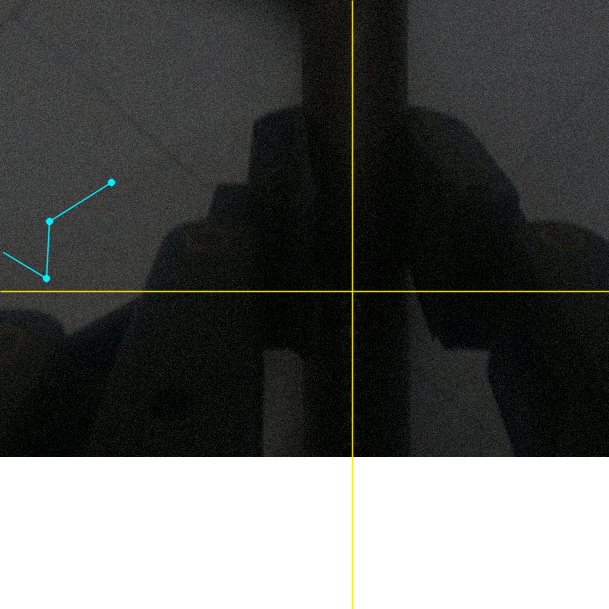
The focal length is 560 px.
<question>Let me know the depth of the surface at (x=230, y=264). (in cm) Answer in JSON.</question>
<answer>{"result_cm": 7.3}</answer>
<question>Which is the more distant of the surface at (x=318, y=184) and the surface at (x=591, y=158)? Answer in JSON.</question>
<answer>{"result": "surface at (x=591, y=158)"}</answer>
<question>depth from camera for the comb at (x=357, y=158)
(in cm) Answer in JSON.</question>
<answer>{"result_cm": 9.0}</answer>
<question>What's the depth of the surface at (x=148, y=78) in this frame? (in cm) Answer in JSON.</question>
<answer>{"result_cm": 10.8}</answer>
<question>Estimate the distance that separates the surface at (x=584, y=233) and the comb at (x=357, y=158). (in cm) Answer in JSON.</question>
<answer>{"result_cm": 3.6}</answer>
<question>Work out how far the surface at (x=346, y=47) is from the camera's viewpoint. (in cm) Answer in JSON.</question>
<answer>{"result_cm": 9.0}</answer>
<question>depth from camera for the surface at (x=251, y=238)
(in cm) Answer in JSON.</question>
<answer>{"result_cm": 7.8}</answer>
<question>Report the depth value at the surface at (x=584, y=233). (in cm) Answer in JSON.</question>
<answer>{"result_cm": 7.9}</answer>
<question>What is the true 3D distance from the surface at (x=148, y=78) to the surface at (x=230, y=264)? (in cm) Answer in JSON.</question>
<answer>{"result_cm": 5.3}</answer>
